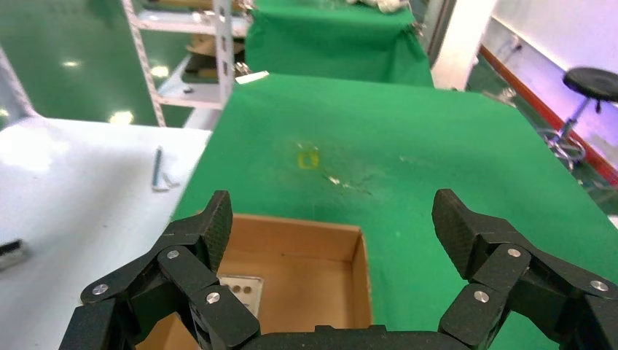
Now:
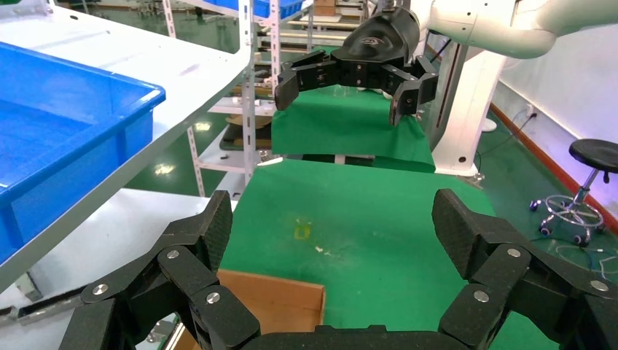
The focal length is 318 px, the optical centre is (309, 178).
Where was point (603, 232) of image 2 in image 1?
[581, 165]
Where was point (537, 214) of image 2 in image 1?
hidden
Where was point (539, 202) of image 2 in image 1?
hidden
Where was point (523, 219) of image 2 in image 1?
hidden
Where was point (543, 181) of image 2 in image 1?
[525, 116]
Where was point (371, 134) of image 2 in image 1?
[363, 57]
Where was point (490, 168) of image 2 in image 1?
hidden
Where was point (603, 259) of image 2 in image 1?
[585, 190]
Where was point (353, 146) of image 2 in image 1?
[342, 72]
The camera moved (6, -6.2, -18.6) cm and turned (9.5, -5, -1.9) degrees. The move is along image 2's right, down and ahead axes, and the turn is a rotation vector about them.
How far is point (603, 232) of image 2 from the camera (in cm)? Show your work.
Match in image 1: (581, 165)
Lens distortion: small
With the camera's turn undone = (581, 165) rotated by (-9.5, 5, 1.9) degrees = (636, 230)
Shift in x = 636 - 603 = 33 px
Pixels from centre = 636 - 309 = 327 px
Depth = (focal length · move right - pixels from centre · move ahead) / shift = (318 · 6 - 327 · (-18.6)) / 33 = (1908 - (-6082.2)) / 33 = 7990.2 / 33 = 242.1 cm
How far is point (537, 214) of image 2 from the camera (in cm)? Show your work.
Match in image 1: hidden, so can't triangulate
Estimated depth ≈ 255.7 cm
